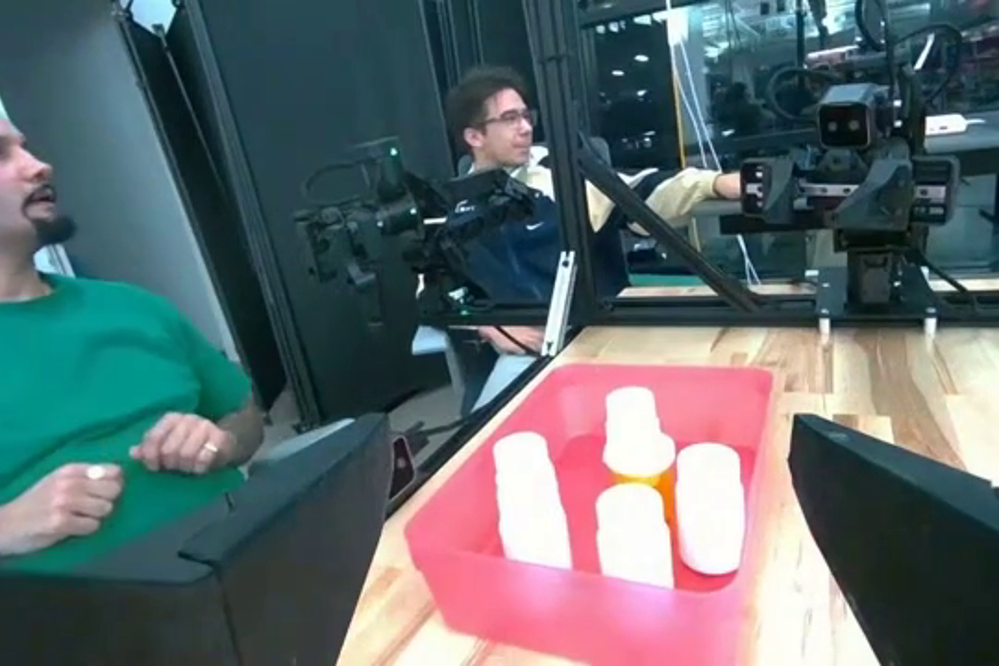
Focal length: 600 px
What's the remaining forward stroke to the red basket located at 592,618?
14.1 centimeters.

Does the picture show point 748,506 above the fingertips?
No.

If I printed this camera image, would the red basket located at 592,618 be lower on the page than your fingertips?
Yes.

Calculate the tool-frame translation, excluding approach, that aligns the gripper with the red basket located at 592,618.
1.5 centimeters right; 19.0 centimeters down.

